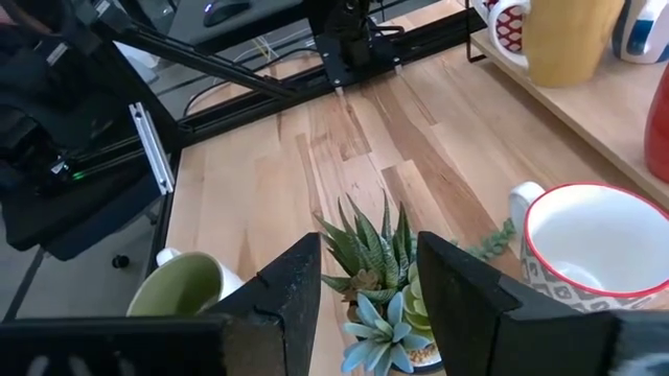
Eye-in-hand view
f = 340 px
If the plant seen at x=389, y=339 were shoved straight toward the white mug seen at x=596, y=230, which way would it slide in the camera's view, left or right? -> right
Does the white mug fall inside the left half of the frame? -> no
